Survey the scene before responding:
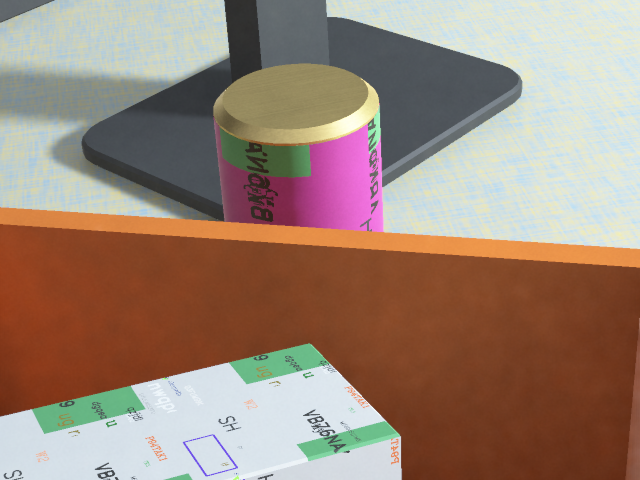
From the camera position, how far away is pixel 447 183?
716 millimetres

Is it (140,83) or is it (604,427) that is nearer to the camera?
(604,427)

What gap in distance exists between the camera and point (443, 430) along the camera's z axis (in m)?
0.480

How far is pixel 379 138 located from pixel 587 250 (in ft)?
0.427

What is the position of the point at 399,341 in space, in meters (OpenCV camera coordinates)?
(0.027, 0.034, 0.463)

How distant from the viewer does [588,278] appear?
434 mm

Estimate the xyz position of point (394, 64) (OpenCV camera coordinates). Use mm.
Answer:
(45, -105, 819)

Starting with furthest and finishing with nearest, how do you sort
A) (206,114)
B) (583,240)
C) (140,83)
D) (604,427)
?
(140,83) > (206,114) > (583,240) > (604,427)

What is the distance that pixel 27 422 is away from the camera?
380 millimetres

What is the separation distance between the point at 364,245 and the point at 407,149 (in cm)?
28.8

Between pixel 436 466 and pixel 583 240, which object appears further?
pixel 583 240

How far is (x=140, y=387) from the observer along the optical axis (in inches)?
15.59

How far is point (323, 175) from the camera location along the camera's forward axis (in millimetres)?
523

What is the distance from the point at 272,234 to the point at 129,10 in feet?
1.705

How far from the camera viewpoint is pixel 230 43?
0.757 metres

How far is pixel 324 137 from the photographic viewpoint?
0.515m

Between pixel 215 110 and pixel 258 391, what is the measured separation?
176mm

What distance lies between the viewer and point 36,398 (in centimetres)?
51.3

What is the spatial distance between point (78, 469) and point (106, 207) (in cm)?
36.9

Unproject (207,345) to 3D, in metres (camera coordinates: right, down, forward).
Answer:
(-0.040, 0.037, 0.482)

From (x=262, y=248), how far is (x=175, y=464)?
0.371 ft

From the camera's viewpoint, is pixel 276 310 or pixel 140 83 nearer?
pixel 276 310

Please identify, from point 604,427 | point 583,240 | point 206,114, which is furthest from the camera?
point 206,114
